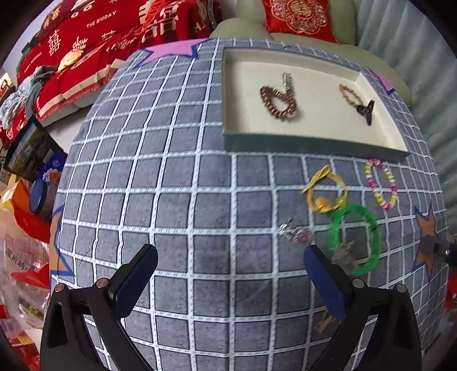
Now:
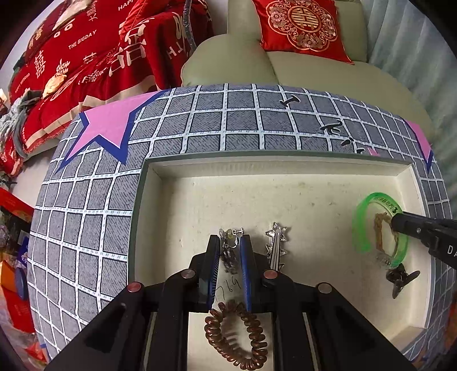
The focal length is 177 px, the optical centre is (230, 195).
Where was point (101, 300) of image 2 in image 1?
[179, 107]
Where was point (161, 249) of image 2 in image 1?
[229, 78]
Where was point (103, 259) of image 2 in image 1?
[186, 89]
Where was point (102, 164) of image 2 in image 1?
[179, 61]
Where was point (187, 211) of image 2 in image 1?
[241, 69]
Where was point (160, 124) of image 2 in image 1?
[216, 48]
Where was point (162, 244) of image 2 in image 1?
[230, 77]
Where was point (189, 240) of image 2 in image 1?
[244, 76]
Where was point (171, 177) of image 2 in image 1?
[231, 60]
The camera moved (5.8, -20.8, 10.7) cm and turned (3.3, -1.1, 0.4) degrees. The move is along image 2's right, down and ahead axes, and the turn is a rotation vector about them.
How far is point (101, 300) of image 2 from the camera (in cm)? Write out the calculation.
In image 1: (179, 107)
Lens distortion: too large to triangulate
Depth ≈ 11.3 cm
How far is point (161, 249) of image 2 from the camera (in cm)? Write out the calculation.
In image 1: (229, 78)
Lens distortion: too large to triangulate
Depth ≈ 12.9 cm
